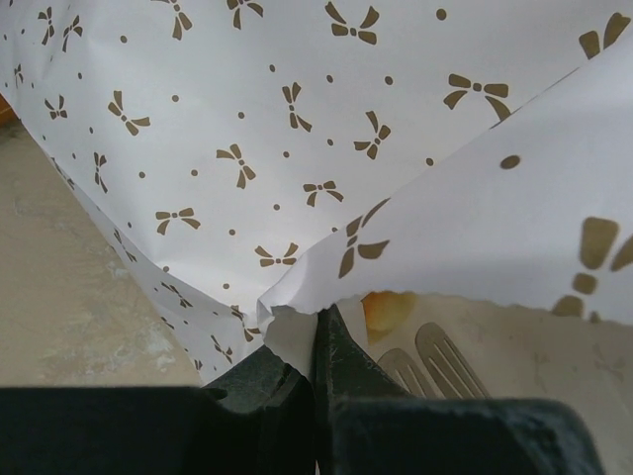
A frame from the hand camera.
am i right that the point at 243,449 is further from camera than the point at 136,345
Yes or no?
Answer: no
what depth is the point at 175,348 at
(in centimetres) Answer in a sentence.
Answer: It's 31.7 centimetres away.
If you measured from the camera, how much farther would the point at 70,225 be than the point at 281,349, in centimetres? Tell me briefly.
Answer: Close to 22.8 centimetres.
